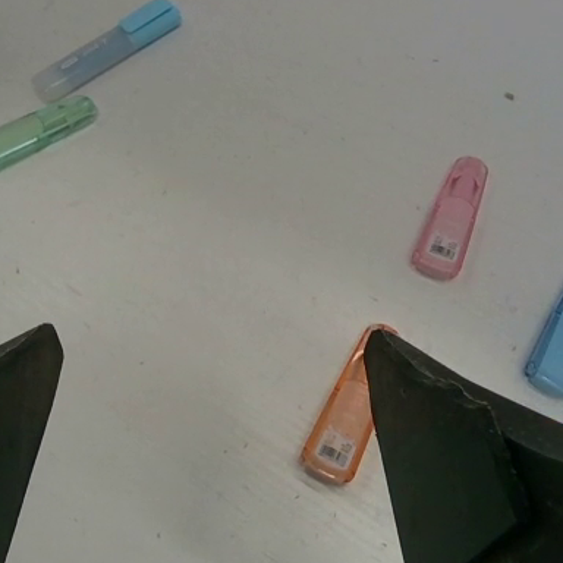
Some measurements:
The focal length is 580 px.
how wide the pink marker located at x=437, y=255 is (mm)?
23 millimeters
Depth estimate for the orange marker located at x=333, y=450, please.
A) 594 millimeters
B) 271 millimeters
B)
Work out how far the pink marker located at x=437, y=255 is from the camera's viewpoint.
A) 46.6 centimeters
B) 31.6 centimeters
B)
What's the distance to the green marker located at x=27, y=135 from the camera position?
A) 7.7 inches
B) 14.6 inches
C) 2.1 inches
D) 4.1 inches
B)
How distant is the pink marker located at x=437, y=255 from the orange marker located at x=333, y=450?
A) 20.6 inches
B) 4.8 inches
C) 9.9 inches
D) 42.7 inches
B)
